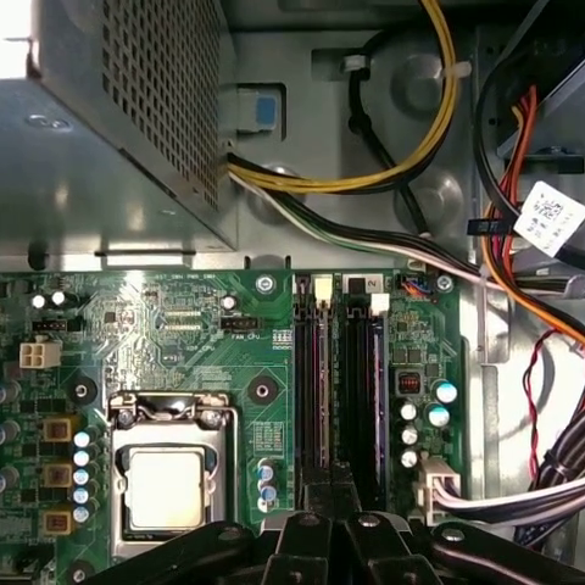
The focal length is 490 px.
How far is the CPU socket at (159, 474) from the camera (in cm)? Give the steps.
Actual span ≈ 4.9 cm
Edges: (111, 475), (235, 473)
Span in pixels = √((235 - 111)² + (475 - 473)²) = 124 px
Distance = focal length × actual span / span in pixels = 490 × 4.9 / 124 = 19.4 cm
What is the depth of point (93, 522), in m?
0.194
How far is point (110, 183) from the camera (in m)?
0.105
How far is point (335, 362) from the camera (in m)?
0.190
